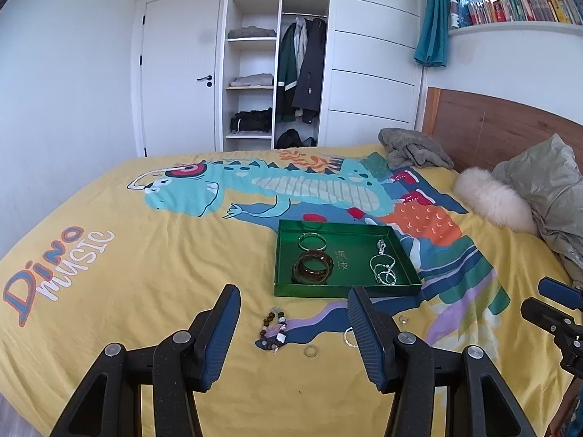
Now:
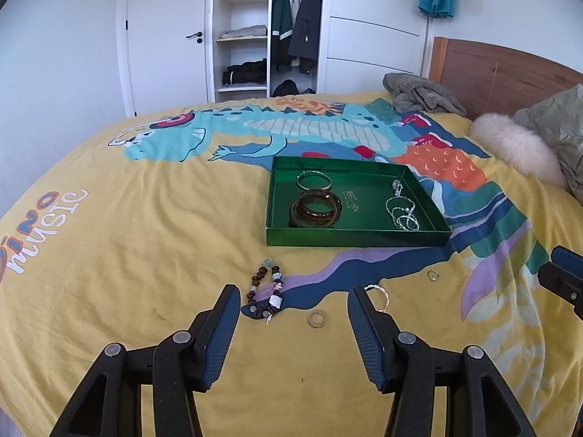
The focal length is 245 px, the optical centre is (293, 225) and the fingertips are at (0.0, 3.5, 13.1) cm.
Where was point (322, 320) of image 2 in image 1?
[314, 352]
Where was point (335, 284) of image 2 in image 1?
[325, 326]
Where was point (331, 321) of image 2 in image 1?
[322, 353]
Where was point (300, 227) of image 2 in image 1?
[300, 283]
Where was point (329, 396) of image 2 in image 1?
[321, 407]
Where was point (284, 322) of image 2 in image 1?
[287, 353]
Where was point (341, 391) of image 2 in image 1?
[330, 403]
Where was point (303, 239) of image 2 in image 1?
[302, 292]
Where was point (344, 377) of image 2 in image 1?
[331, 393]
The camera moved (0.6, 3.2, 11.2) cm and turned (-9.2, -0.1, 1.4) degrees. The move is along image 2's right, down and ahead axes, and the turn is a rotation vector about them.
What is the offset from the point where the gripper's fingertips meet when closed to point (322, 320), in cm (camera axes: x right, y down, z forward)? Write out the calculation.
Match in image 1: (314, 352)
Lens distortion: too large to triangulate
Depth by eye ≈ 26.6 cm
Right of the camera ≈ 3.3 cm
Down from the camera ≈ 10.9 cm
Offset = (right, down, depth) - fingertips = (3.3, 10.9, 26.6) - (0.0, 3.5, 13.1) = (3.3, 7.4, 13.5) cm
Would closing now pinch that exact spot? no
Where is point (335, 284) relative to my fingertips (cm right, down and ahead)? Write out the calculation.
Match in image 1: (325, 326)
Lens distortion: small
Corrected for the turn = (325, 326) rotated by (9.2, 0.1, -1.4) degrees = (326, 282)
Shift in x = 326 - 335 = -9 px, too small to triangulate
Depth by eye ≈ 30.0 cm
Right of the camera ≈ 5.2 cm
Down from the camera ≈ 7.4 cm
Offset = (right, down, depth) - fingertips = (5.2, 7.4, 30.0) - (0.0, 3.5, 13.1) = (5.2, 3.9, 16.9) cm
Would closing now pinch that exact spot? no
